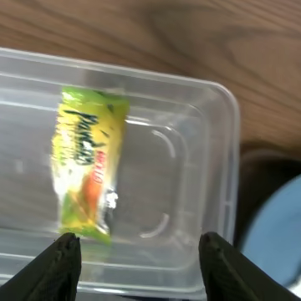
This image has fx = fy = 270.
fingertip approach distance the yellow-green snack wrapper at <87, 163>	10.4 centimeters
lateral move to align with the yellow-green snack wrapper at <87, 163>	3.6 centimeters left
